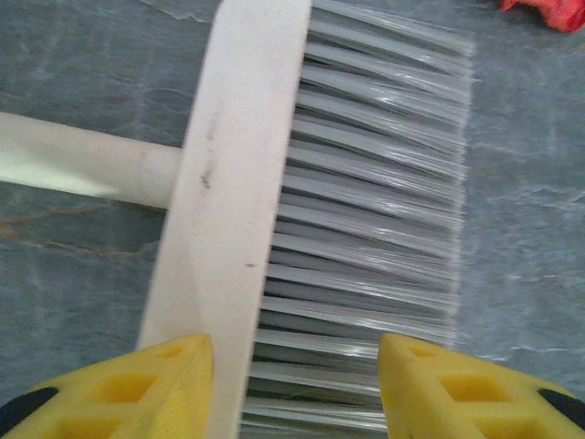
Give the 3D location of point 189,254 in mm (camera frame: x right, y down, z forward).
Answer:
(-30, 11, 101)

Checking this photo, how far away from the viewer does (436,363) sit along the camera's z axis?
7.3 centimetres

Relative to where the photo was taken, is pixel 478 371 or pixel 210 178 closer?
pixel 478 371

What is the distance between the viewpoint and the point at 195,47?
5.38 inches

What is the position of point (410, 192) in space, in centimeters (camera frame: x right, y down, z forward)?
(4.4, -0.9, 13.7)

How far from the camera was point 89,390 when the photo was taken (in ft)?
0.204

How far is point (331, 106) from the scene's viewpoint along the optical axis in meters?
0.139

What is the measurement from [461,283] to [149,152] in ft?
0.387

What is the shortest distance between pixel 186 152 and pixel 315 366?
0.082 m

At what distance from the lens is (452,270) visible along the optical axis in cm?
13.3

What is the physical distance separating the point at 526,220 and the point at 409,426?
0.107 meters

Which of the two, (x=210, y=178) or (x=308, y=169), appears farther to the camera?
(x=308, y=169)

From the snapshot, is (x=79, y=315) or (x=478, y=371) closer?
(x=478, y=371)

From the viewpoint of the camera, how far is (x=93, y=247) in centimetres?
11.9

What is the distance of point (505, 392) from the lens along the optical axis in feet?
0.208

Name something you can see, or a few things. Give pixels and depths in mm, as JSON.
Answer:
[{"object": "brush", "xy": [239, 183], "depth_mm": 107}]

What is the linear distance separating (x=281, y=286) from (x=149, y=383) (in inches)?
2.44

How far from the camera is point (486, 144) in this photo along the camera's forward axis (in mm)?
145
